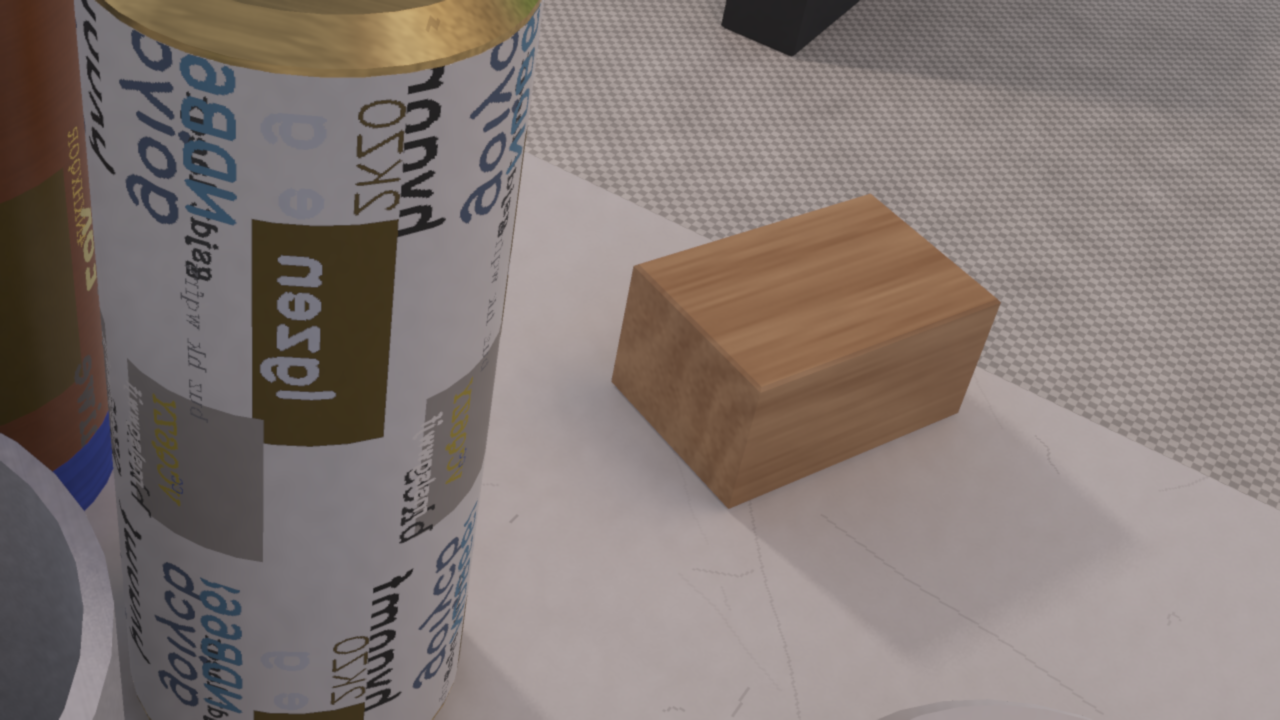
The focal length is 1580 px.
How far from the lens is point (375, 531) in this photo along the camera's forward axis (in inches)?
8.28

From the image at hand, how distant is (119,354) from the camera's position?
0.199m

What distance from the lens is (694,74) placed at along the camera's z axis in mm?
1806

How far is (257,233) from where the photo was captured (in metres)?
0.175

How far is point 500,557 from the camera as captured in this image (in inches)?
11.37

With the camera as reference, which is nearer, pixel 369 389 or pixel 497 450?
pixel 369 389

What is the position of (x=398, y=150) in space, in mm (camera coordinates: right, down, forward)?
(-26, -23, 171)

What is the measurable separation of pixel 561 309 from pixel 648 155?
133.3 cm

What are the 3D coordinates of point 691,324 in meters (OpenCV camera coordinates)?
(0.010, -0.007, 0.299)

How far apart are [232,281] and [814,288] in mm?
155

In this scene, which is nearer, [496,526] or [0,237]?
[0,237]

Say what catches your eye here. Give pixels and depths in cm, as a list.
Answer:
- block (799,345): 29.8 cm

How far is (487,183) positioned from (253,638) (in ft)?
0.254

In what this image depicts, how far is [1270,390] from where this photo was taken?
152.1 cm

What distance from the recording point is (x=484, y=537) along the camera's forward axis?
292 mm

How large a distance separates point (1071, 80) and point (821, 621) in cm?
176.4

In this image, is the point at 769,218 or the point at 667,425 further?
the point at 769,218

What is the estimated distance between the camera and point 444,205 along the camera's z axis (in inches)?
7.11
